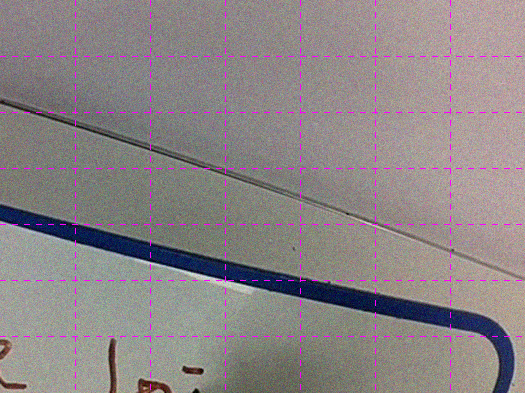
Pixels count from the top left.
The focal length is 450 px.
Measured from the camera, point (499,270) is 56.6 centimeters away.
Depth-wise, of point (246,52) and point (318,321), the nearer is point (318,321).
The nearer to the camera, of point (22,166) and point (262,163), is point (22,166).
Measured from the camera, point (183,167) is 60.0 centimeters away.
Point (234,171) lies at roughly 65.6 centimeters from the camera.
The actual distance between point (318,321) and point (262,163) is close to 50.6 centimeters.
